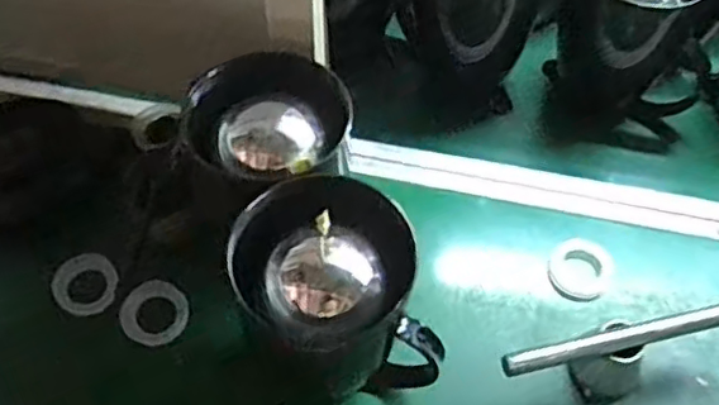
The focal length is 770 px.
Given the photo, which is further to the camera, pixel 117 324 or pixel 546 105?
pixel 546 105

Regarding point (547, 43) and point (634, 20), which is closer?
point (634, 20)

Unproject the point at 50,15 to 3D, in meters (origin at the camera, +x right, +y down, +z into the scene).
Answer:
(-0.297, -0.179, 0.736)

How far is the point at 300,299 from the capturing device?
21.53 inches

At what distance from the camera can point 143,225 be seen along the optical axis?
725 mm

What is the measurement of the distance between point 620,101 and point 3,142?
638 mm

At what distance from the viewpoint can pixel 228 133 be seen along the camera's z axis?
62.2 cm

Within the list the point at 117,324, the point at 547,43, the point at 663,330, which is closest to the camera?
the point at 663,330

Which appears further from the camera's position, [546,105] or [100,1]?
[546,105]

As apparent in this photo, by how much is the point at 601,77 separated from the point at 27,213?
60.1 cm

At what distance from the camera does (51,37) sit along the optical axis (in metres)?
0.759

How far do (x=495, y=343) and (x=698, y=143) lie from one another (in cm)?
31.0

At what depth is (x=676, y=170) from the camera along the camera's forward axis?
2.759 ft

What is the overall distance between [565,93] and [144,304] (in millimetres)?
504

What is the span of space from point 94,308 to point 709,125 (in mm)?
632

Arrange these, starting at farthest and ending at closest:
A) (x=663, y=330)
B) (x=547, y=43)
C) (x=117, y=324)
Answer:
1. (x=547, y=43)
2. (x=117, y=324)
3. (x=663, y=330)

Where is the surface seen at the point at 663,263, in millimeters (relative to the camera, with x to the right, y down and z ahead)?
(289, 58, 730)

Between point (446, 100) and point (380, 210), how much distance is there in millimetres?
355

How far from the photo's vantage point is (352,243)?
1.838ft

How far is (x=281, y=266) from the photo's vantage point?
56.5 centimetres

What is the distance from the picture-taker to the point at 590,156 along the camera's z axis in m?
0.887

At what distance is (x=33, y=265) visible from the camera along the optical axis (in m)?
0.723

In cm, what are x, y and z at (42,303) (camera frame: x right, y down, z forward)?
(-29.3, 9.3, 70.9)
